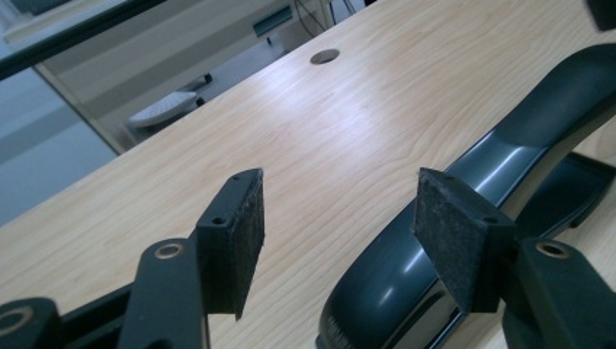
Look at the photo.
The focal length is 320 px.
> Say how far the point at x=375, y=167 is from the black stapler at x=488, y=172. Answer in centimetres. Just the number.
15
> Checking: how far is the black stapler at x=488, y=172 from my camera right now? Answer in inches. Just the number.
6
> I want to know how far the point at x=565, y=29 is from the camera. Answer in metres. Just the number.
0.36
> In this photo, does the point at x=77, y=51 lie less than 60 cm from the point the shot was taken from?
no
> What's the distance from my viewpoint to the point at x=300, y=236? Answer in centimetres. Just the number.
27
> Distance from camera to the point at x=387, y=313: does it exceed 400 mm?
no
